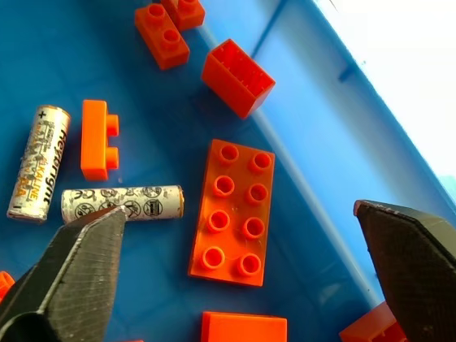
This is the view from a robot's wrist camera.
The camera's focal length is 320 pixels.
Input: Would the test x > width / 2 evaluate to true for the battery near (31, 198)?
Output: no
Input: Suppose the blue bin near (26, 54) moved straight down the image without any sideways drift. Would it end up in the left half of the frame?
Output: yes
